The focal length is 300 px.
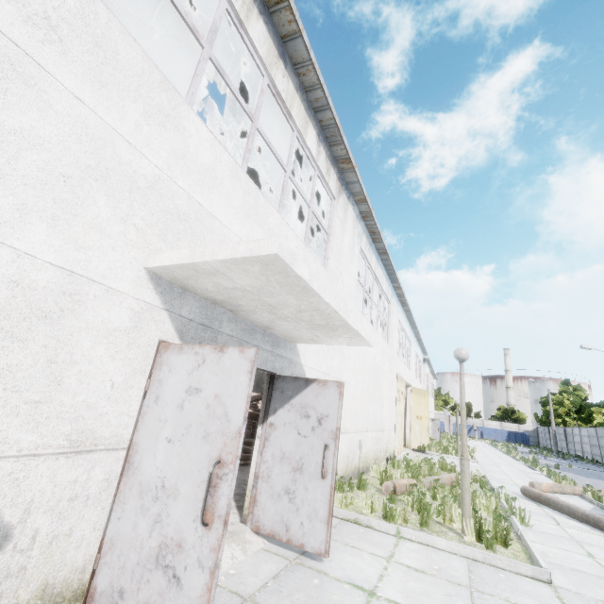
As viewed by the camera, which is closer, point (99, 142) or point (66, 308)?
point (66, 308)

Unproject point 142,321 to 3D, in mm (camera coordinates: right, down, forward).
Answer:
(-1527, 185, 2883)

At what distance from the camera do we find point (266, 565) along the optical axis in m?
3.62

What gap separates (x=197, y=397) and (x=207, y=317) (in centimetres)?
124

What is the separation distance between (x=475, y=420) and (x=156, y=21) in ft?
243

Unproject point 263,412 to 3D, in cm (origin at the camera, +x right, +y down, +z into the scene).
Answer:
(-62, 180, 491)

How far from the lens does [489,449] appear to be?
31.1 meters

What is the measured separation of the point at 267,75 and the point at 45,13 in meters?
3.57

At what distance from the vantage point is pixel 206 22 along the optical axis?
5.45 metres

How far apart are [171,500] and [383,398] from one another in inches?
451

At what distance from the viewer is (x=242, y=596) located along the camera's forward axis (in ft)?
9.84

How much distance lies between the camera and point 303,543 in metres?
3.95

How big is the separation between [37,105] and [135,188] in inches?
32.6

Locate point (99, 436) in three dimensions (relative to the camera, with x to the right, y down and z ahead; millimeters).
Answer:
(-1686, 1120, 2516)

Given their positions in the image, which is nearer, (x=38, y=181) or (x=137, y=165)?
(x=38, y=181)

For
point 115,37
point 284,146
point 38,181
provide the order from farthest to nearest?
point 284,146 > point 115,37 > point 38,181

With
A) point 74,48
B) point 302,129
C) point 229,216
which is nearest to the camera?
point 74,48

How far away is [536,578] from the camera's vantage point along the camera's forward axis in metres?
4.23

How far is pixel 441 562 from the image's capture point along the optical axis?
4.34 meters

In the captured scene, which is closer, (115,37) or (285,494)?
(115,37)

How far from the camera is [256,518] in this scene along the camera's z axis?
432 centimetres

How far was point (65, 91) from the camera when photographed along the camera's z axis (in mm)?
2346

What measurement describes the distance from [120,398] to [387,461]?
12.8 metres
